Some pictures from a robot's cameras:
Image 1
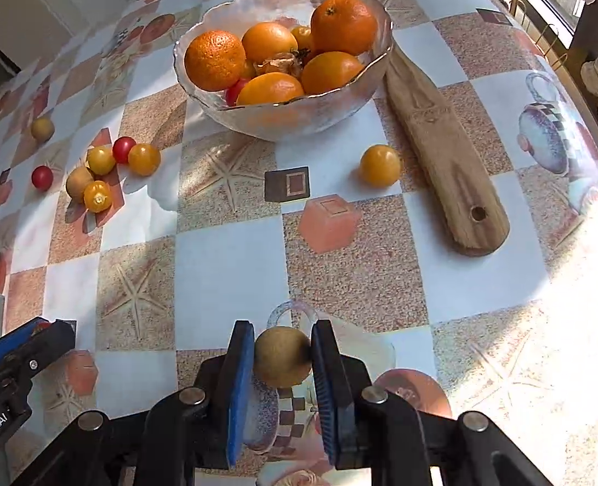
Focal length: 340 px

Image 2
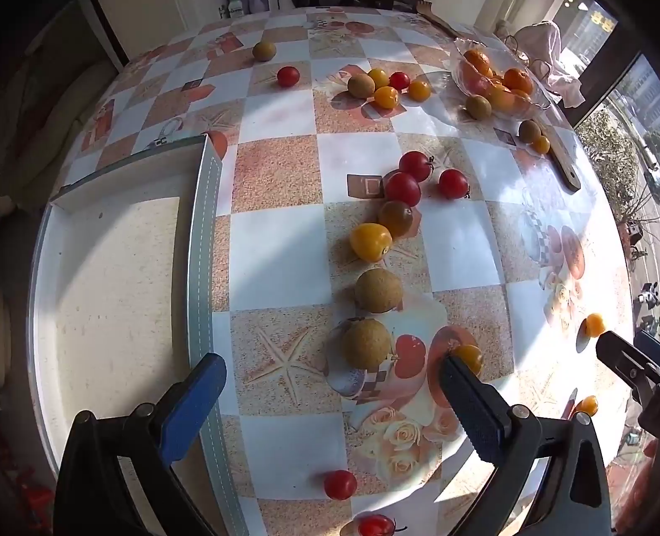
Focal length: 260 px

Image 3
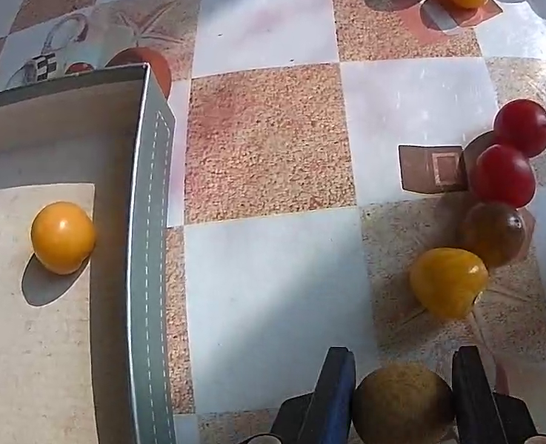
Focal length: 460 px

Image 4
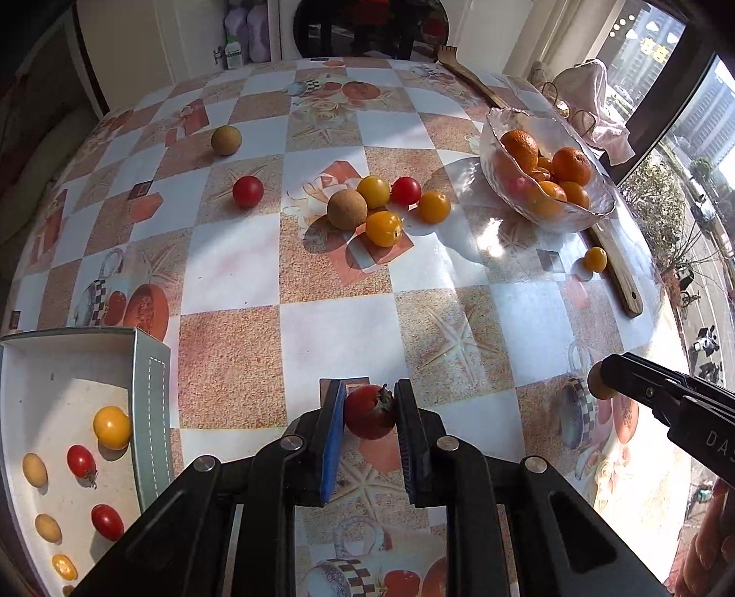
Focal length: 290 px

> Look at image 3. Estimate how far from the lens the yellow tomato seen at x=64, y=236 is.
about 15.0 centimetres
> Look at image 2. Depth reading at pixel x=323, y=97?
about 19.9 centimetres
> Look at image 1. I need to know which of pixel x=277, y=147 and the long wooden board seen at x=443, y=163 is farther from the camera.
pixel x=277, y=147
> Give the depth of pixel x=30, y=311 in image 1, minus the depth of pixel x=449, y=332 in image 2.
5.0 centimetres
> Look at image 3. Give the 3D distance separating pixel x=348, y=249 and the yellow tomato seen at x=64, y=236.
about 10.1 centimetres
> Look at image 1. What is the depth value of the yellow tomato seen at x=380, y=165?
about 15.6 centimetres
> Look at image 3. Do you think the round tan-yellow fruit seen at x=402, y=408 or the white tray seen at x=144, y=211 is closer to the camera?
the round tan-yellow fruit
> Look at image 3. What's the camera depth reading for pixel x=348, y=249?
about 15.7 centimetres
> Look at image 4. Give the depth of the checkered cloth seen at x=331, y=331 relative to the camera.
about 15.2 centimetres
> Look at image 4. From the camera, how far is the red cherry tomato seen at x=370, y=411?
about 10.6 centimetres
